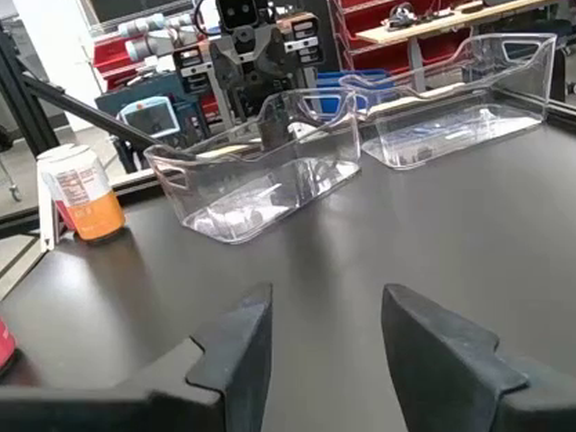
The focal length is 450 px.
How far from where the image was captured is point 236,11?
1.740 ft

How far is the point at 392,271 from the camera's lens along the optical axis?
1.271ft

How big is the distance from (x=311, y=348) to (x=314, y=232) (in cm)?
17.9

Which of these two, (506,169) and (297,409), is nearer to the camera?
(297,409)

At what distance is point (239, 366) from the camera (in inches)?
2.54

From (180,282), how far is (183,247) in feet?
0.270

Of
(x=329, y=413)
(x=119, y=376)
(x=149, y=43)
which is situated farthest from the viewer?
(x=149, y=43)

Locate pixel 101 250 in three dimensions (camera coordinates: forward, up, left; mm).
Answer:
(592, -46, 248)

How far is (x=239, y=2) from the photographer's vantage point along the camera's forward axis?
1.718 ft

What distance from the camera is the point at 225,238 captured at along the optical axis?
522 mm

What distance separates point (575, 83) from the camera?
292.6cm

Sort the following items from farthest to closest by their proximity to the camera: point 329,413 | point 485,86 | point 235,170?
point 485,86
point 235,170
point 329,413

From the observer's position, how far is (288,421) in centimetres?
27.4

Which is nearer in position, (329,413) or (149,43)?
(329,413)

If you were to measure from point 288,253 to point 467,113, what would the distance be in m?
0.427

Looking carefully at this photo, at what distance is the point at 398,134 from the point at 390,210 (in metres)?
0.248

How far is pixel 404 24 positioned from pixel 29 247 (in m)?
2.382

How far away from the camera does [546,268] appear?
0.342 m

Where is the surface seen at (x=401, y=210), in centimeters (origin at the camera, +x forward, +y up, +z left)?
(48.3, 0.6, -12.2)

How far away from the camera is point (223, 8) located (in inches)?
20.81

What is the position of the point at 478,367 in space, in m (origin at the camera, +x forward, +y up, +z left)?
(0.065, -0.022, -0.028)

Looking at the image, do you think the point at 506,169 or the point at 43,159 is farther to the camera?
the point at 43,159

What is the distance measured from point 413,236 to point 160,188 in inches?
17.92
